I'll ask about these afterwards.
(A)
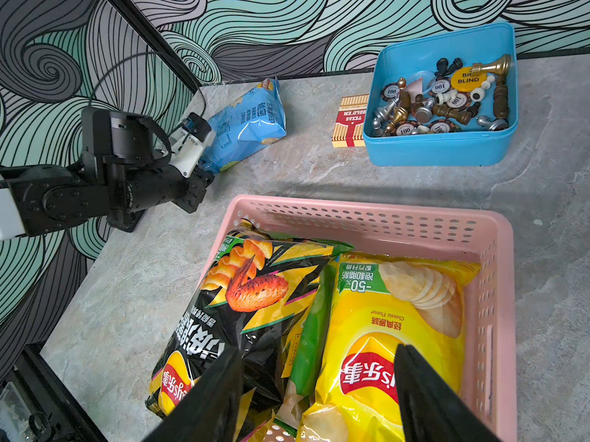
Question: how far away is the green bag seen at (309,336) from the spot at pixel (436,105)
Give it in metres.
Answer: approx 0.356m

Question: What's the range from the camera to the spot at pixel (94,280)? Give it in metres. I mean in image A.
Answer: Depth: 0.592m.

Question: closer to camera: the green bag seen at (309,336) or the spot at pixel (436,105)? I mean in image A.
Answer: It's the green bag seen at (309,336).

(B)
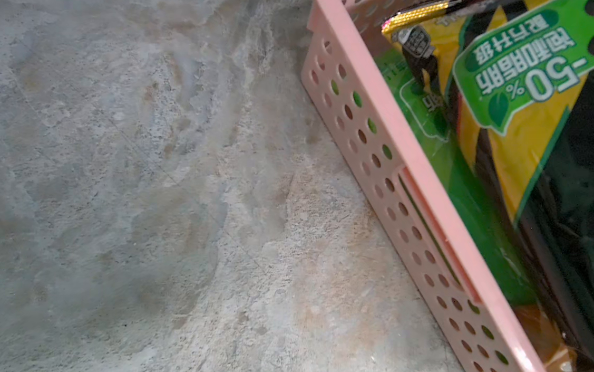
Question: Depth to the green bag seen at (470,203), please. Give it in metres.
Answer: 0.181m, roughly.

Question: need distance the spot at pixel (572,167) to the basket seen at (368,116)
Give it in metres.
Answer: It comes to 0.089m.

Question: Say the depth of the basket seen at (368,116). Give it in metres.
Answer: Approximately 0.180m.

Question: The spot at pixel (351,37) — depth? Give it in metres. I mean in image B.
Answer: Close to 0.169m.

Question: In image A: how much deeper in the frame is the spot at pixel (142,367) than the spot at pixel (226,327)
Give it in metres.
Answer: 0.203m more distance.

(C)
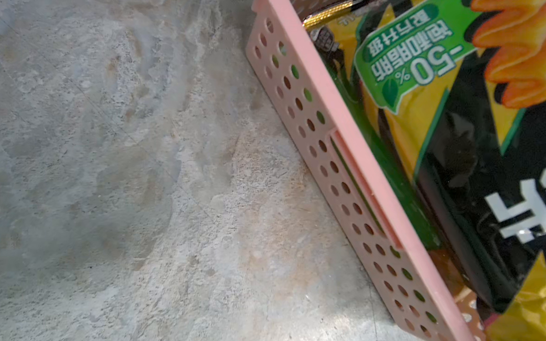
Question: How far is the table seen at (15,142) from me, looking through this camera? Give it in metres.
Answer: 0.182m or so.

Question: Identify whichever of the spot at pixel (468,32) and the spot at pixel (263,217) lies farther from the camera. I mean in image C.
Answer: My answer is the spot at pixel (263,217).

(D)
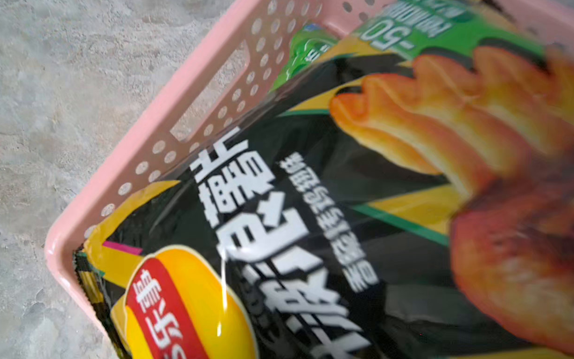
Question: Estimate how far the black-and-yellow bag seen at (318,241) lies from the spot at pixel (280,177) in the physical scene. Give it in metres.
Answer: Approximately 0.021m.

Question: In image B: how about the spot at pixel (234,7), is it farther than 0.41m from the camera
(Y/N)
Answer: N

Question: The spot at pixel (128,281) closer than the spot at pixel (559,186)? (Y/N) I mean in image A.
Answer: N

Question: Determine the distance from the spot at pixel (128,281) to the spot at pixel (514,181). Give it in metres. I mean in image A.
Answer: I'd say 0.683m.

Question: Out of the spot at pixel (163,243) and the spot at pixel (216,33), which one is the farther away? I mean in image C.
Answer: That would be the spot at pixel (216,33).

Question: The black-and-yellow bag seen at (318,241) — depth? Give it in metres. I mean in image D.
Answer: Roughly 0.086m from the viewpoint.

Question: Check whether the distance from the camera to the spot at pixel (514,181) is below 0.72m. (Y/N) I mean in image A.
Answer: Y

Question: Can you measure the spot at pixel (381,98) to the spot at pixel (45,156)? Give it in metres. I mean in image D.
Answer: 0.279m

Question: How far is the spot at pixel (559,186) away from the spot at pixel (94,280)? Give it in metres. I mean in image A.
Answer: Around 0.838m, point to point.

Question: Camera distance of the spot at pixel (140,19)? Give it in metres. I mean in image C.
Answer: Close to 0.218m.

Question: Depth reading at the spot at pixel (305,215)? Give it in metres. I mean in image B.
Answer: It's about 0.224m away.

